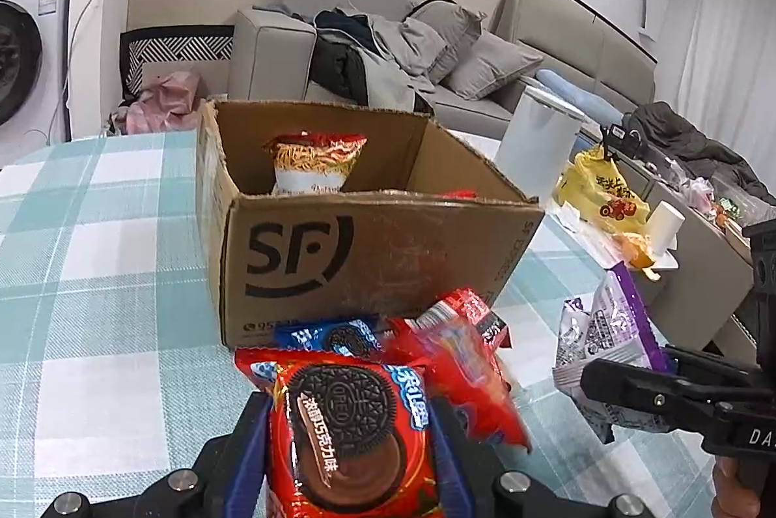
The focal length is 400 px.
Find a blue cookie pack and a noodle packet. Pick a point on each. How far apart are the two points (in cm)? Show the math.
Blue cookie pack: at (334, 335), depth ≈ 27.3 cm
Noodle packet: at (315, 163), depth ≈ 34.5 cm
Offset across the image ≈ 14.9 cm
Depth offset = 34.5 - 27.3 = 7.2 cm
Straight-line distance = √(offset across the image² + depth offset²) = √(14.9² + 7.2²) = 16.5 cm
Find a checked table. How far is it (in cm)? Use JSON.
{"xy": [35, 348], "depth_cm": 23.5}
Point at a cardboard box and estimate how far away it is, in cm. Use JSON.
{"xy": [360, 257], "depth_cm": 25.6}
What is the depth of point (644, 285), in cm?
86.9
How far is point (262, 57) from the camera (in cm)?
136.8
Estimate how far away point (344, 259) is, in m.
0.253
